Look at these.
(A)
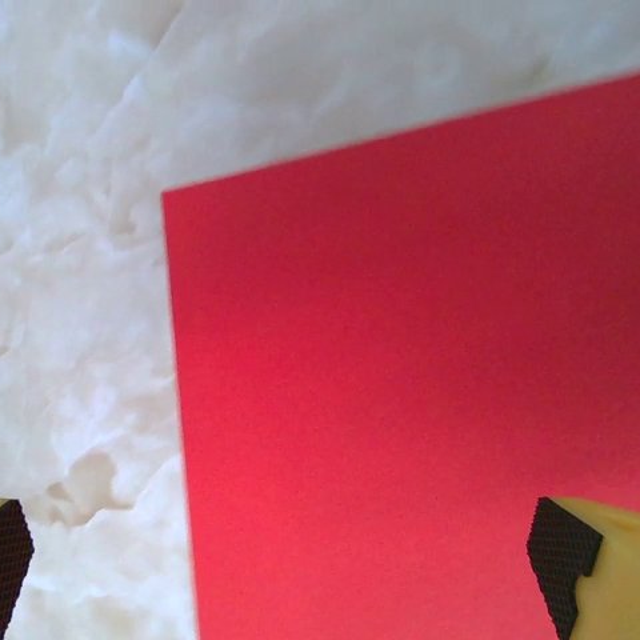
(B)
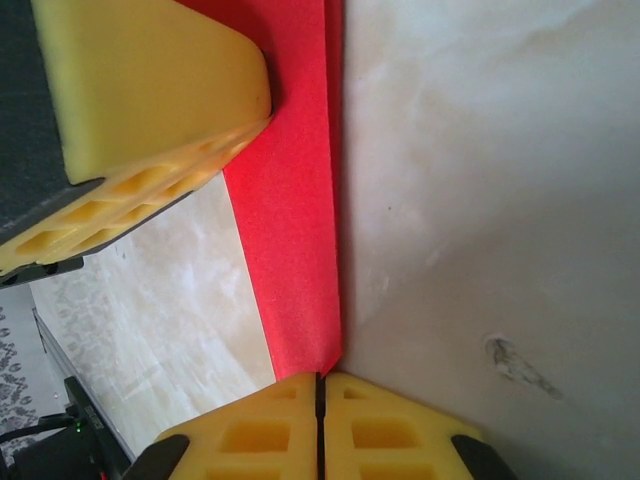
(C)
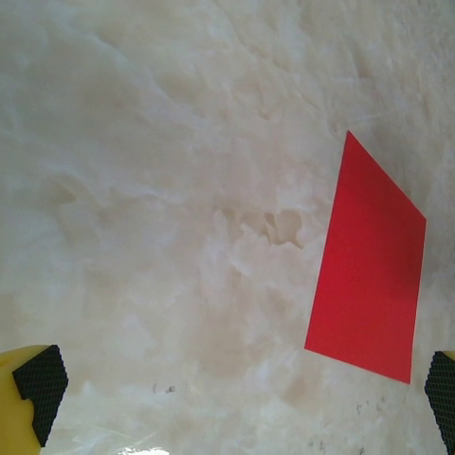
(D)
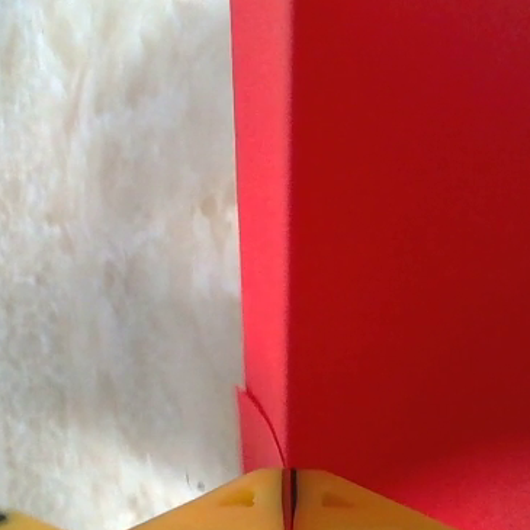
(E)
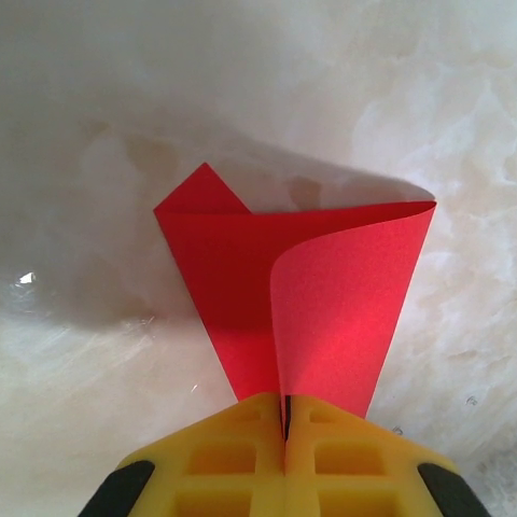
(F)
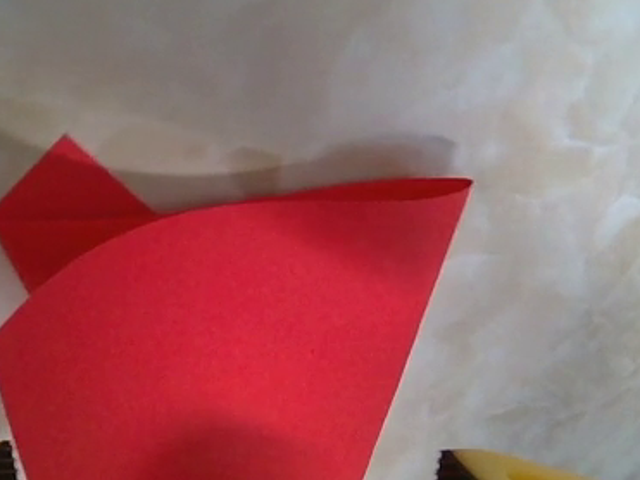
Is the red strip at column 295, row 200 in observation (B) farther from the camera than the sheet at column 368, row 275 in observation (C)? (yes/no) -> No
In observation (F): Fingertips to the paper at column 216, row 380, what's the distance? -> 2.0 cm
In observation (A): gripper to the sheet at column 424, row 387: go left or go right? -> Right
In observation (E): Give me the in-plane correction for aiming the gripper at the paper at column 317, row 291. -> 0.8 cm right; 1.5 cm up
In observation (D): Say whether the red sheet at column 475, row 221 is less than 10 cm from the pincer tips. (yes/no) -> Yes
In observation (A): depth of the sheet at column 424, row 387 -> 16.4 cm
